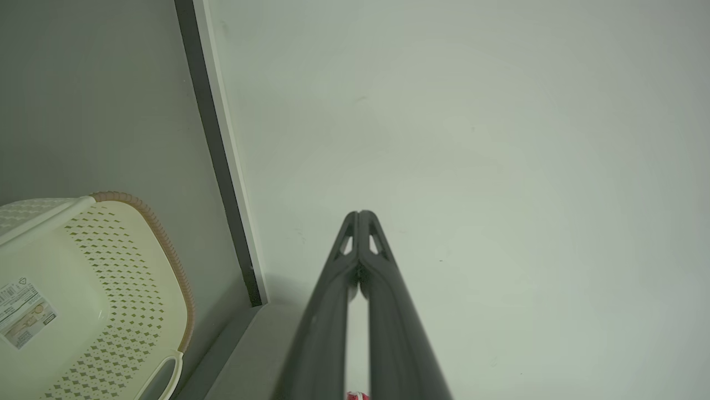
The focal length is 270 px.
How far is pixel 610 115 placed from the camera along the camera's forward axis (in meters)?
0.305

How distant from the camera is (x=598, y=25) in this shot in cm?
27.6
